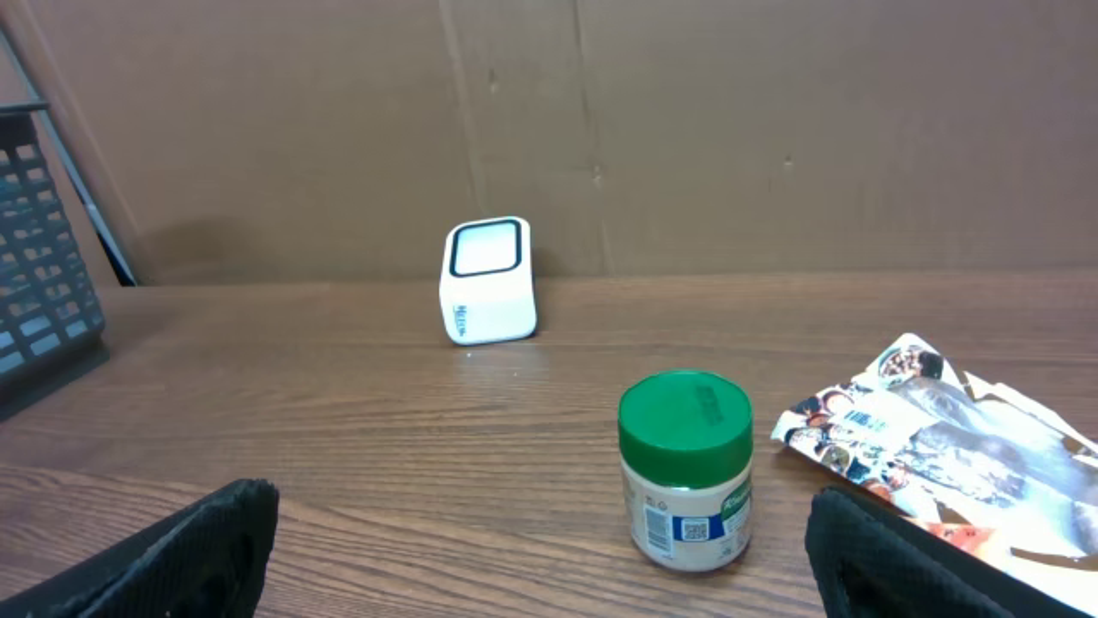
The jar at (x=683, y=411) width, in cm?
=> 5.9
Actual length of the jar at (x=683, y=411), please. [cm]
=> 10.0
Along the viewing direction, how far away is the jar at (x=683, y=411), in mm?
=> 274
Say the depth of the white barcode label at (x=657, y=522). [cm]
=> 27.3
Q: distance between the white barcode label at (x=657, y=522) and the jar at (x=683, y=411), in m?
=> 0.056
